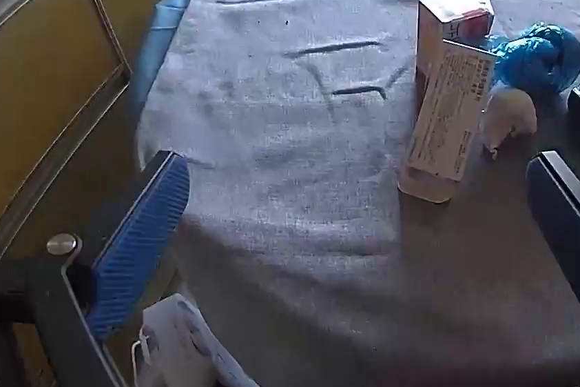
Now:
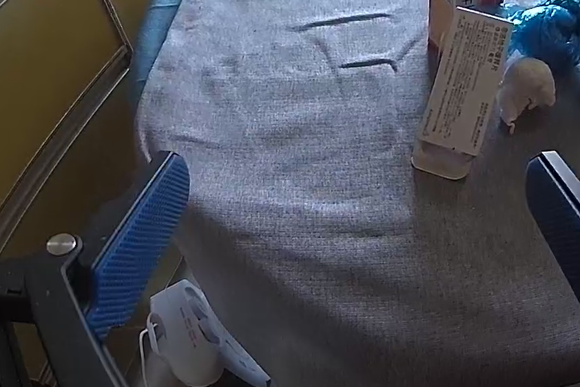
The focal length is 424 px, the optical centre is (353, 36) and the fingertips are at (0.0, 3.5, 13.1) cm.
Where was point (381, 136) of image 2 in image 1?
[369, 161]
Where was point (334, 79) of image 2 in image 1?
[326, 105]
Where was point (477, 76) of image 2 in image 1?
[460, 106]
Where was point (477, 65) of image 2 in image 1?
[461, 95]
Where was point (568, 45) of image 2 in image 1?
[550, 75]
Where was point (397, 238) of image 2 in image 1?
[383, 257]
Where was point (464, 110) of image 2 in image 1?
[448, 138]
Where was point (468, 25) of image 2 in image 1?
[453, 57]
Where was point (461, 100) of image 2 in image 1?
[445, 128]
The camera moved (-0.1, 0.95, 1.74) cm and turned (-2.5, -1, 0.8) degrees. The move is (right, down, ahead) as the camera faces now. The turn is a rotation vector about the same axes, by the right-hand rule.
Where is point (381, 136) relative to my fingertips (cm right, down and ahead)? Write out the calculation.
Match in image 1: (369, 161)
Lens distortion: small
Without the rotation = (369, 161) rotated by (2.5, 1, -0.8) degrees = (378, 141)
Shift in y = 141 - 136 = 5 px, too small to triangulate
Depth ≈ 32.6 cm
Right of the camera ≈ 2.2 cm
Down from the camera ≈ 7.9 cm
From the fingertips = (right, down, depth) - fingertips = (2.2, 7.9, 32.6) - (0.0, 3.5, 13.1) = (2.2, 4.4, 19.5) cm
Between the fingers? no
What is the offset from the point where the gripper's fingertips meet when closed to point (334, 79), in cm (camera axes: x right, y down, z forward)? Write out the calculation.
Match in image 1: (326, 105)
Lens distortion: small
Without the rotation = (326, 105) rotated by (2.5, 1, -0.8) degrees = (334, 86)
Shift in y = 86 - 79 = 7 px, too small to triangulate
Depth ≈ 38.0 cm
Right of the camera = (x - centre x) * depth / focal length = (334 - 353) * 38.0 / 424 = -1.7 cm
Down from the camera = (y - centre y) * depth / focal length = (79 - 36) * 38.0 / 424 = 3.9 cm
From the fingertips = (right, down, depth) - fingertips = (-1.7, 3.9, 38.0) - (0.0, 3.5, 13.1) = (-1.7, 0.4, 24.9) cm
Between the fingers? no
